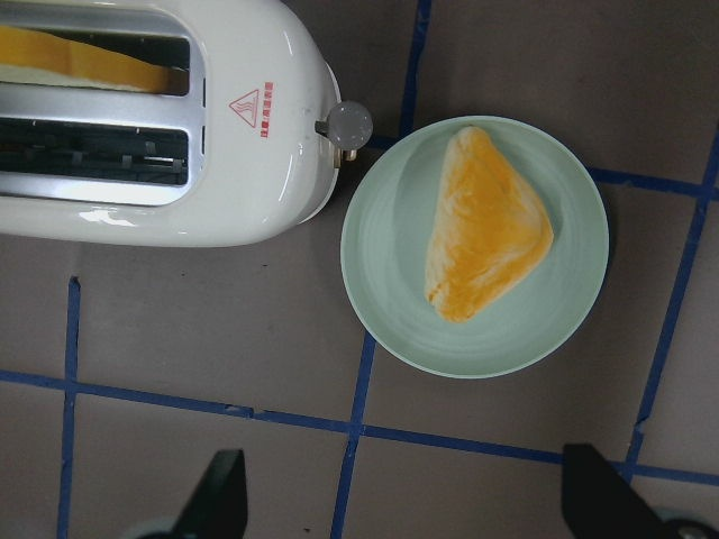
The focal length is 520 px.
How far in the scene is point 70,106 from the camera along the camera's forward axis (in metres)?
0.26

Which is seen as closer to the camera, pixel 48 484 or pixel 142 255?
pixel 142 255

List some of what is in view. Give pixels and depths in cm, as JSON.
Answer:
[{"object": "knob", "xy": [349, 121], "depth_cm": 26.0}, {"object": "toaster", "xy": [146, 124], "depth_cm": 25.1}]

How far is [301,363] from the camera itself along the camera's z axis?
0.43 m

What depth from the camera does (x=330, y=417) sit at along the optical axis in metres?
0.44

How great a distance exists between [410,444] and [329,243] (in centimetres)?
18.3

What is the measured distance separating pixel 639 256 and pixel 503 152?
5.42 inches

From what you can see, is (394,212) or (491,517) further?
(491,517)

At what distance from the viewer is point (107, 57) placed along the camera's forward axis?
219mm

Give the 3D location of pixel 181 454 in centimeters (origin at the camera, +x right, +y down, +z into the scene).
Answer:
(-15.5, 15.9, 45.0)

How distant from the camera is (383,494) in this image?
451 mm

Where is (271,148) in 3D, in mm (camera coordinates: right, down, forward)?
(-43, -57, 248)

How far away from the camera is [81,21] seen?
0.25 metres

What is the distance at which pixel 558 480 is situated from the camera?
0.44 m

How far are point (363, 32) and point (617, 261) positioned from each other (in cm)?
26.2

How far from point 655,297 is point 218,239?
0.34m

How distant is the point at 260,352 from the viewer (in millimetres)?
431

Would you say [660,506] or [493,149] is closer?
[493,149]
